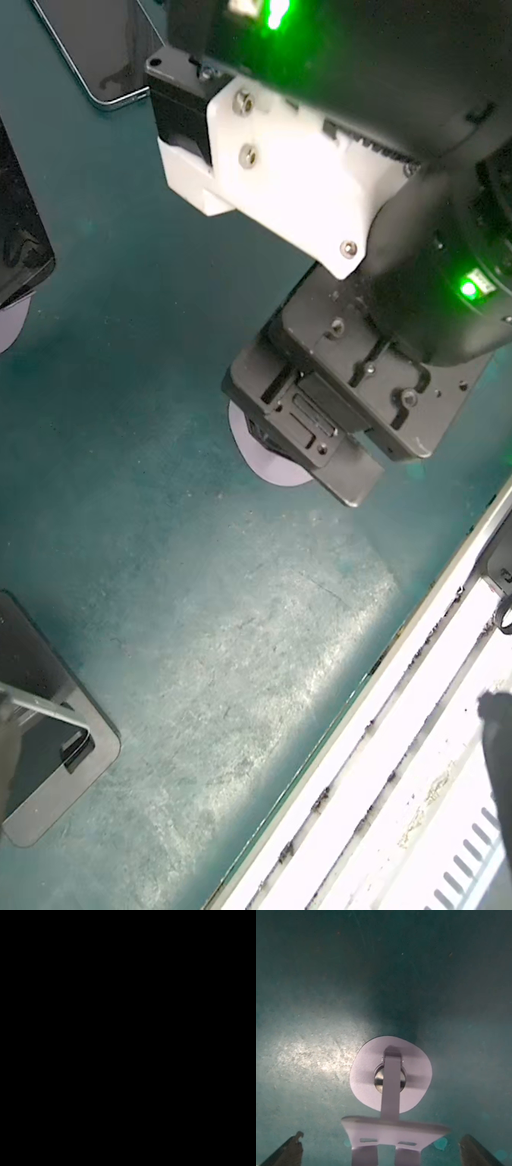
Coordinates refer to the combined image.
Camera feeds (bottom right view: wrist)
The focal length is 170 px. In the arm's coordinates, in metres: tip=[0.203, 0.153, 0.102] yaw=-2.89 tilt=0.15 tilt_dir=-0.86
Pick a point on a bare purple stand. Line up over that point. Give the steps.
Bare purple stand: at (366, 1085)
Spot straight below the gripper: (383, 1088)
Offset right in the image ~ -0.021 m
Offset up in the image ~ -0.020 m
Image right, in the arm's axes = (cos(yaw), sin(yaw)) = (cos(-2.89), sin(-2.89)) = (-0.969, -0.249)
Image up, in the arm's axes = (-sin(yaw), cos(yaw)) = (0.249, -0.969)
Move = offset right * image right + offset up * image up = -0.021 * (-0.969, -0.249) + (-0.020) * (0.249, -0.969) = (0.015, 0.025) m
Goal = tip + move = (0.203, 0.153) + (0.015, 0.025) = (0.218, 0.178) m
Length of the move = sqrt(0.015**2 + 0.025**2) = 0.029 m
Lined up to begin with (within 0.02 m)? 0.029 >= 0.02, so no
